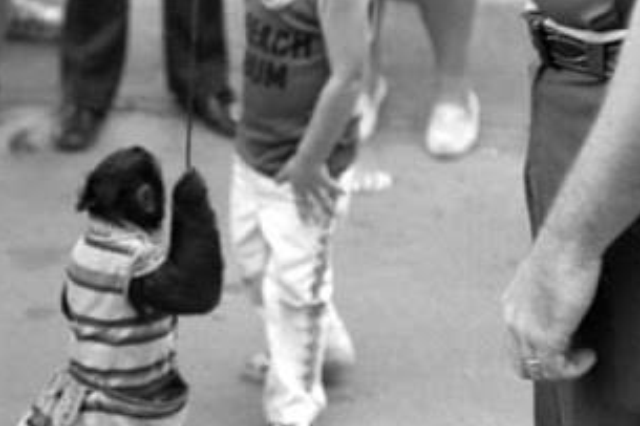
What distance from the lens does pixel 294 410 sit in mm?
3786

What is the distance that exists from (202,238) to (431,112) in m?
2.67

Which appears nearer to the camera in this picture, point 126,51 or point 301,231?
point 301,231

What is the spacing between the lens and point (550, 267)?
201cm

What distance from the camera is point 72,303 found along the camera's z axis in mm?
2999

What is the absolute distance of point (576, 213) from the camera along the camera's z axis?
195 cm

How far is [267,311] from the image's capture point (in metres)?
3.78

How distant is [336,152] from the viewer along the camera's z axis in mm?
3713

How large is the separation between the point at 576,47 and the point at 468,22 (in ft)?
11.1

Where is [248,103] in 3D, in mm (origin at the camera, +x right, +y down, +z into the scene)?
(-151, -230, 3742)

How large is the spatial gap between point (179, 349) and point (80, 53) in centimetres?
143

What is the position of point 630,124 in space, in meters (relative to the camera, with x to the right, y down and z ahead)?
(0.32, -0.09, 1.85)

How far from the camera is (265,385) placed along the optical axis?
4.02 meters

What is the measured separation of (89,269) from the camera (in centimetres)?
296

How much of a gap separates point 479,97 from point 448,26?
42 centimetres

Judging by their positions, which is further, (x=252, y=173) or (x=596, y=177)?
(x=252, y=173)

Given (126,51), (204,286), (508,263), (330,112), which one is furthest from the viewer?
(126,51)

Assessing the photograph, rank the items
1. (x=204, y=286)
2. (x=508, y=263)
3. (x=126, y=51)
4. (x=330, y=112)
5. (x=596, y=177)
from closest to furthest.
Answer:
(x=596, y=177) → (x=204, y=286) → (x=330, y=112) → (x=508, y=263) → (x=126, y=51)

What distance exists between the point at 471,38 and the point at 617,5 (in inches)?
152

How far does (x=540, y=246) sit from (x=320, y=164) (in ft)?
5.12

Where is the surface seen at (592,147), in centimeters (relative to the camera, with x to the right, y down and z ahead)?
(29, -7, 190)

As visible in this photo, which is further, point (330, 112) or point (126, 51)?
point (126, 51)

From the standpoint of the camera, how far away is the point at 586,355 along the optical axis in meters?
2.09
